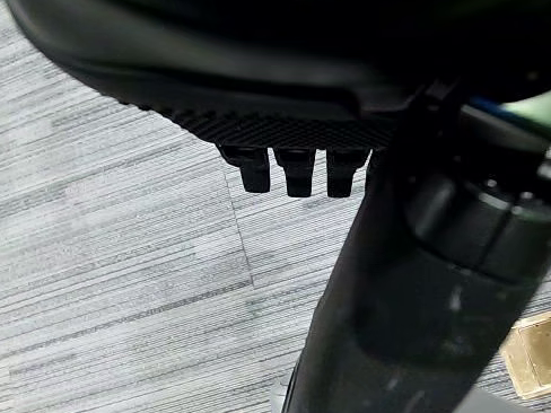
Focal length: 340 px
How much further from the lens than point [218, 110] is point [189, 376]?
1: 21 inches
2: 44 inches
1
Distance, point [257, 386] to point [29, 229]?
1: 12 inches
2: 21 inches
2
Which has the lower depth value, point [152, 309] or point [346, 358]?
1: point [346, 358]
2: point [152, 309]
1
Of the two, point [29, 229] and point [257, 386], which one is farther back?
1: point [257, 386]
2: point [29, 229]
2
